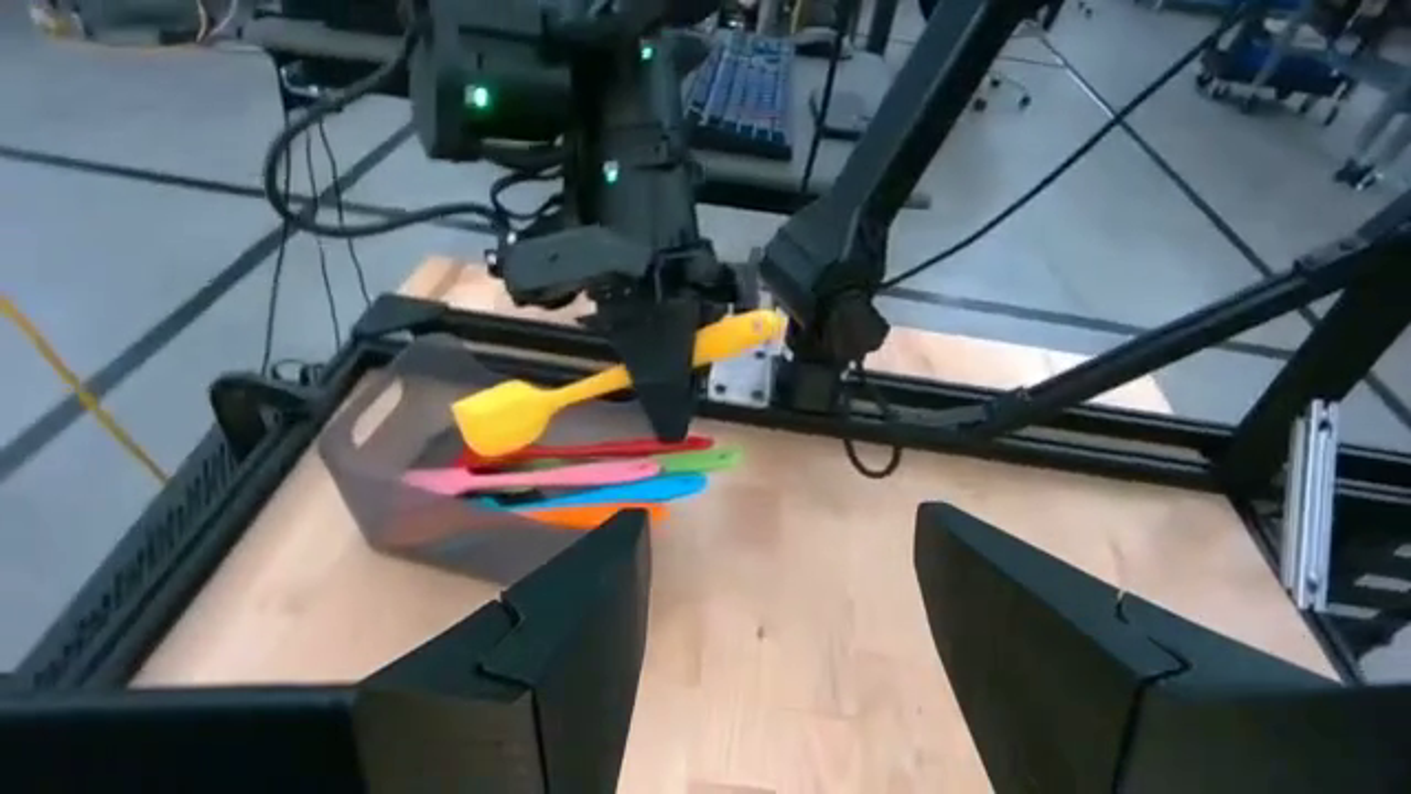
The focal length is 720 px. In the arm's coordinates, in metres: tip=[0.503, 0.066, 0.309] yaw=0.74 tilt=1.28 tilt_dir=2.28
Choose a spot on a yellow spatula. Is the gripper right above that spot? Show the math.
Yellow spatula: at (512, 409)
Going straight down, the gripper lands: below the image
Offset right in the image ~ -0.105 m
Offset up in the image ~ 0.249 m
Image right, in the arm's axes = (cos(yaw), sin(yaw)) = (cos(0.74), sin(0.74)) = (0.738, 0.674)
Image up, in the arm's axes = (-sin(yaw), cos(yaw)) = (-0.674, 0.738)
Move = offset right * image right + offset up * image up = -0.105 * (0.738, 0.674) + 0.249 * (-0.674, 0.738) = (-0.245, 0.113) m
Target = tip + move = (0.503, 0.066) + (-0.245, 0.113) = (0.258, 0.179) m
Distance to move = sqrt((-0.245)**2 + 0.113**2) = 0.270 m
Lined up (within 0.02 m)? 0.270 >= 0.02, so no
